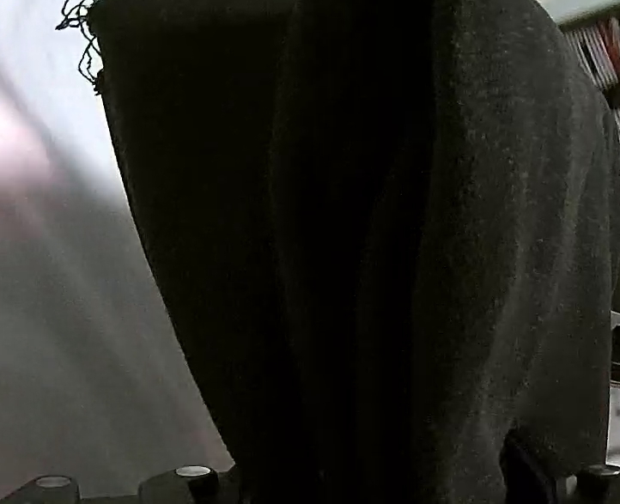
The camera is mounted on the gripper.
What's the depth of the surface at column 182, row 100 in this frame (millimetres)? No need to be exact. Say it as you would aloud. one hundred thirteen millimetres
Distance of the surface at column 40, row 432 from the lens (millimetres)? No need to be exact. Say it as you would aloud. two hundred five millimetres
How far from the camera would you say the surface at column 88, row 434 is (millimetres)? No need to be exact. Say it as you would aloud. two hundred twenty-three millimetres
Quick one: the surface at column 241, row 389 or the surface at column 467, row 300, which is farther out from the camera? the surface at column 241, row 389
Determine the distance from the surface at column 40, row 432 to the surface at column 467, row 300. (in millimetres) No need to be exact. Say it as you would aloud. one hundred seventy-one millimetres
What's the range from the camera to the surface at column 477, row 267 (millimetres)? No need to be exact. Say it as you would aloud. ninety-two millimetres
